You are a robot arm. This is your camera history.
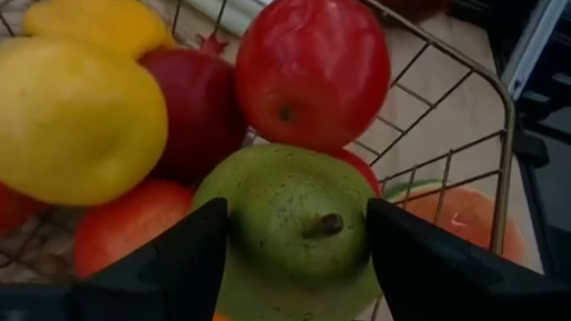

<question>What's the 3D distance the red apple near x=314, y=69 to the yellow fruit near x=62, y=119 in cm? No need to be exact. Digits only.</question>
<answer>10</answer>
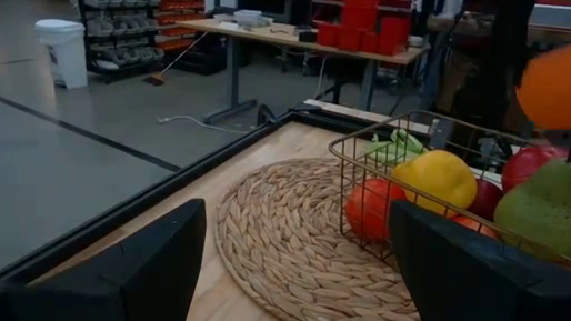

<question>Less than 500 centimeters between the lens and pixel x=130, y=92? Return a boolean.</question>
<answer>true</answer>
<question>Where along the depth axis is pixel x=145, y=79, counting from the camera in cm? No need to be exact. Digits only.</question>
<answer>405</answer>
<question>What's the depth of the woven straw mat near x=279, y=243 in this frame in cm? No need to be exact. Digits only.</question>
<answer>44</answer>
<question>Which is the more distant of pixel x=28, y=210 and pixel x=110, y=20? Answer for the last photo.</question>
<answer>pixel x=110, y=20</answer>
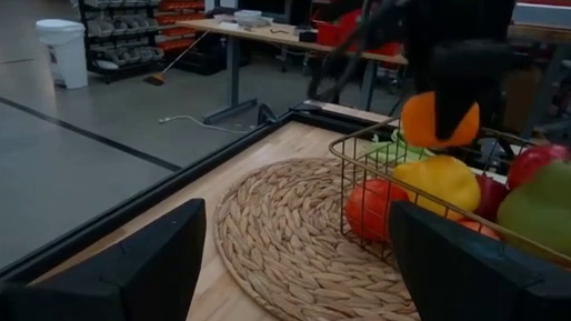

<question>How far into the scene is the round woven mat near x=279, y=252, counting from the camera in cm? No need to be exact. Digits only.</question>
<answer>42</answer>
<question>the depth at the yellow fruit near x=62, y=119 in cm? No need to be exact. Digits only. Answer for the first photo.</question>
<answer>12</answer>
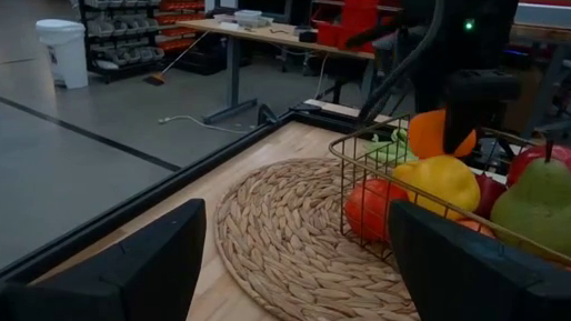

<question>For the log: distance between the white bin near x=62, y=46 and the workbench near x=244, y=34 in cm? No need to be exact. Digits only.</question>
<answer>202</answer>
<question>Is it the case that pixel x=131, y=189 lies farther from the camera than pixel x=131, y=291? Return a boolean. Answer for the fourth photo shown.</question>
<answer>true</answer>
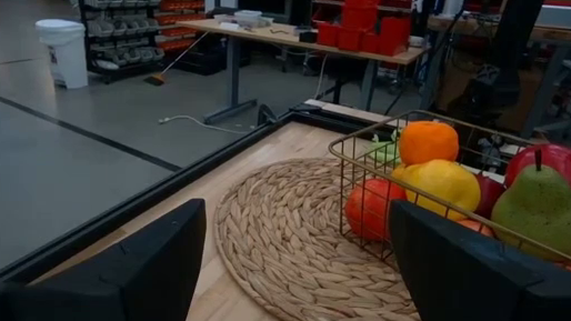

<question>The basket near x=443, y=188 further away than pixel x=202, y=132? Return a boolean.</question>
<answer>false</answer>
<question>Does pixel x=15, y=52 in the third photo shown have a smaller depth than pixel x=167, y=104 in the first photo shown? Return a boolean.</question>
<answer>false</answer>
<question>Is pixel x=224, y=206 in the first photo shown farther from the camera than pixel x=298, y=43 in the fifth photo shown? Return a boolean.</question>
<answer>false</answer>
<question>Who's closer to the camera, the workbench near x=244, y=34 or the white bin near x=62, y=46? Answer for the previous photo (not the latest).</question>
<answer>workbench</answer>
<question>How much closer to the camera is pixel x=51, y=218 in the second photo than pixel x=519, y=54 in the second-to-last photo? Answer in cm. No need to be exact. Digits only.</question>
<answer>41</answer>
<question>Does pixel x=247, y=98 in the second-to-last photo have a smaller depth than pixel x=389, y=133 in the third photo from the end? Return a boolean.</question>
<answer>false</answer>
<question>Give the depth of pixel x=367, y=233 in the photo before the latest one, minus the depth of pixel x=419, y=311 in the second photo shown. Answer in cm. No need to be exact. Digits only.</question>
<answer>33</answer>
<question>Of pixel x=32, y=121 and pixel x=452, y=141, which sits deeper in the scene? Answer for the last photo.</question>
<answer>pixel x=32, y=121</answer>
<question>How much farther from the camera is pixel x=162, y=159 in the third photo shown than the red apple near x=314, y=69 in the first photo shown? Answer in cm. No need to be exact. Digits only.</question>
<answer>226</answer>
